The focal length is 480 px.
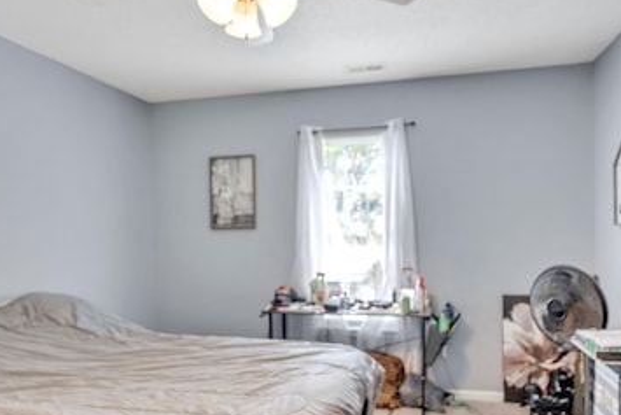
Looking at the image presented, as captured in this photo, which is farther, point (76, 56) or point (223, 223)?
point (223, 223)

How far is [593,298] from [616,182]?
2.77 ft

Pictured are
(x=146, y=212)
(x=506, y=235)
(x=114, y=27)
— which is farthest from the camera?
(x=146, y=212)

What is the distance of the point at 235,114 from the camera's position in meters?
4.14

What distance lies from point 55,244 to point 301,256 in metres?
1.74

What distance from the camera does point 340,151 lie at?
3908mm

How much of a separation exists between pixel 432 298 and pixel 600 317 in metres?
1.29

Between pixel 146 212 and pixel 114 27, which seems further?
pixel 146 212

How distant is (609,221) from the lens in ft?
10.0

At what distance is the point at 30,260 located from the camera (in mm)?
2985

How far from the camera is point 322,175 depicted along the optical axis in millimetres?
3855

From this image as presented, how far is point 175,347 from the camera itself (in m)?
2.57

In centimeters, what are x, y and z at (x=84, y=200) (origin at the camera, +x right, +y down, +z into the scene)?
(-162, -4, 348)

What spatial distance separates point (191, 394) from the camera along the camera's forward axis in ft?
6.01

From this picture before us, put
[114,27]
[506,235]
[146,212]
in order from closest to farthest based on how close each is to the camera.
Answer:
[114,27] → [506,235] → [146,212]

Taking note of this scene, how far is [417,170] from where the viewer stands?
3707 millimetres

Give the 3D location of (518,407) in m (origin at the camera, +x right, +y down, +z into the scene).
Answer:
(1.49, 1.43, 3.32)

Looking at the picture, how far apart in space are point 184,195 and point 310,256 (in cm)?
129

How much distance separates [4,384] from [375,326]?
245 centimetres

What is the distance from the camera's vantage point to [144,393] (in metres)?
1.85

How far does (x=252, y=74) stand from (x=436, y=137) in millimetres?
1453

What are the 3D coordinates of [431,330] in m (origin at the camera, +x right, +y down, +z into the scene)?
(0.92, 0.94, 3.57)

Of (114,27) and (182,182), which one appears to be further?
(182,182)
